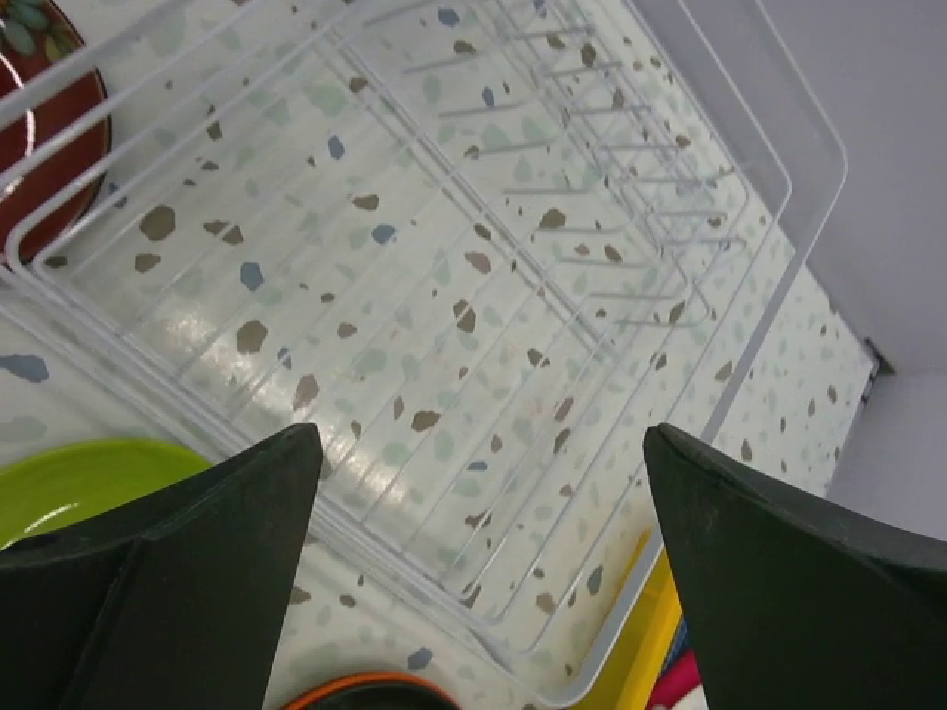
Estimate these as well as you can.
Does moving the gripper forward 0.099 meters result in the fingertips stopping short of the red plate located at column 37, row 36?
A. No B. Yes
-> B
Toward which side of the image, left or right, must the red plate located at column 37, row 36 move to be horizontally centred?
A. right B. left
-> A
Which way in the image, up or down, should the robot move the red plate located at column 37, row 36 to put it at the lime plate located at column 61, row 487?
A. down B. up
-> A
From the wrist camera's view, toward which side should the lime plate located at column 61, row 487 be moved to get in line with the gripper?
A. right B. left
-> A
